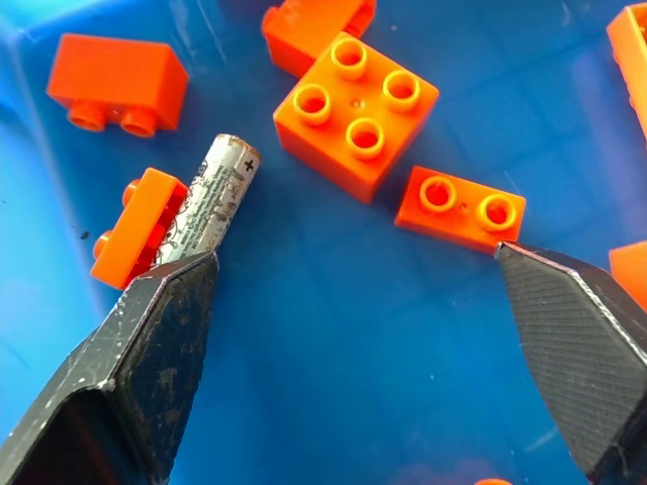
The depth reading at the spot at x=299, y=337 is 10.9 centimeters.
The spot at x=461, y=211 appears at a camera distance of 10.6 centimeters.
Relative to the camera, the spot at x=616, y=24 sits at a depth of 11.9 centimeters.
